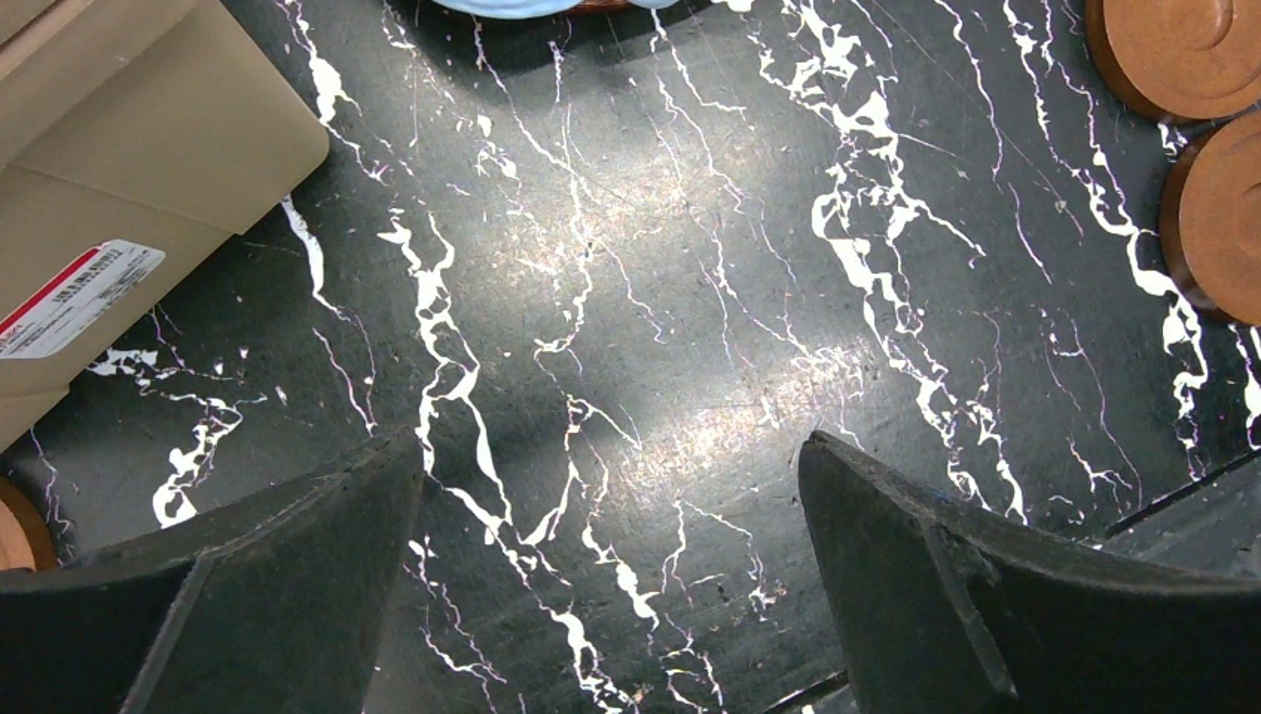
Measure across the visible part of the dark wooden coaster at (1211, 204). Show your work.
True size ≈ 9.0 cm
Edge pixels: (1209, 133), (1209, 313)
Size in the image = 313 - 133 = 180 px
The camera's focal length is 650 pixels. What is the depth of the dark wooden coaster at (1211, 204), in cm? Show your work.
Distance from the camera = focal length × true size / size in the image = 650 × 9.0 / 180 = 32.5 cm
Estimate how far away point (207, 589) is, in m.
0.072
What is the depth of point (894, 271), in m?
0.310
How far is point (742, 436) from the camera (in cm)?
30.3
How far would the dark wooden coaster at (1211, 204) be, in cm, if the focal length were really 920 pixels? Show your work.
Distance from the camera = focal length × true size / size in the image = 920 × 9.0 / 180 = 46.0 cm
